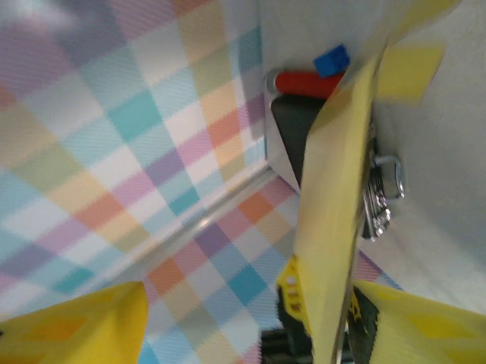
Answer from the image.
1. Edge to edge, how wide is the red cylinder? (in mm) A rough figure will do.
41
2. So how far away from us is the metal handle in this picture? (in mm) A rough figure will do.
564
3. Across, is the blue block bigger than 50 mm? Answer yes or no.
no
